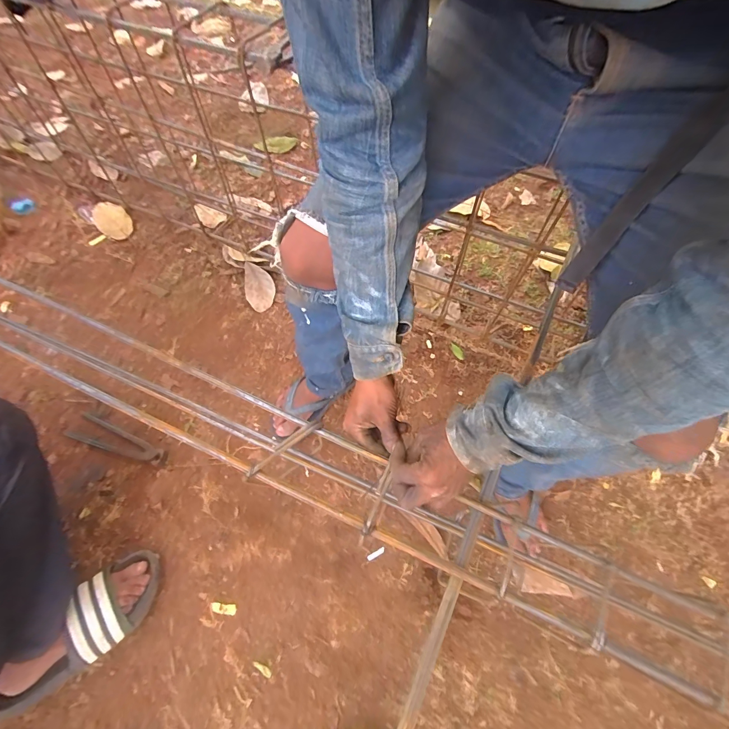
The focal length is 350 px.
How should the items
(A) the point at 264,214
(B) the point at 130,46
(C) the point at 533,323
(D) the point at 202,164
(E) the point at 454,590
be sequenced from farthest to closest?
1. (B) the point at 130,46
2. (D) the point at 202,164
3. (A) the point at 264,214
4. (C) the point at 533,323
5. (E) the point at 454,590

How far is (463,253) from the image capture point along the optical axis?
103.4cm

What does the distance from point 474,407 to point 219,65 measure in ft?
6.21

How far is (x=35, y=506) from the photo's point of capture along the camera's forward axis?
54.0 centimetres

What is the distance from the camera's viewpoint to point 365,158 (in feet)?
1.00

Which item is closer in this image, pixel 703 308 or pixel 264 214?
pixel 703 308

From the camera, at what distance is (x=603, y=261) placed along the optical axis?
36.9 cm

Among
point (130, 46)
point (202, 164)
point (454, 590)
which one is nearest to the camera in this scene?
point (454, 590)

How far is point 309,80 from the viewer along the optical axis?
10.45 inches

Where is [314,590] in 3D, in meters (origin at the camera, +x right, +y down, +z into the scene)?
(-0.096, 0.431, 0.669)

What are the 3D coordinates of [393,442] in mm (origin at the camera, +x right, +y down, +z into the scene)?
(36, 99, 444)

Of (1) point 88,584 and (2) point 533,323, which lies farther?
(2) point 533,323

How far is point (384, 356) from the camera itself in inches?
16.35

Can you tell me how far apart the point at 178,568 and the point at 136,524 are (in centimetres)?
12.8

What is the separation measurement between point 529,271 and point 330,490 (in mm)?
800

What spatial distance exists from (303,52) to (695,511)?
103.2 cm

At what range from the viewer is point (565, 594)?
66.6 cm

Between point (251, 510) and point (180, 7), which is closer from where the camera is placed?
point (251, 510)

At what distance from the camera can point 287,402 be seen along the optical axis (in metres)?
0.79

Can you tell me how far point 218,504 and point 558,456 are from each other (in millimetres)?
665

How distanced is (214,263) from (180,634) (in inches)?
33.78

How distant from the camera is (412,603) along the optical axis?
0.66m

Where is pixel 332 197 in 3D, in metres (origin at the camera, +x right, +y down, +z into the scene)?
(-0.030, -0.161, 0.338)
